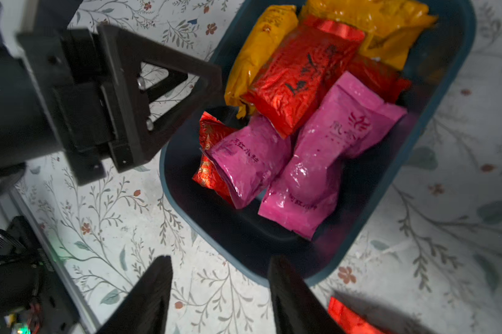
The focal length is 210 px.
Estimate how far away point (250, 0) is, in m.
0.189
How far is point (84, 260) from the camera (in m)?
0.285
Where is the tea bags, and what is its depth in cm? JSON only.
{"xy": [297, 82], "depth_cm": 16.3}
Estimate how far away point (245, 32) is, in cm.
19.8
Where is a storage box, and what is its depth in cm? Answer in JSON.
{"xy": [468, 28], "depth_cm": 13.3}
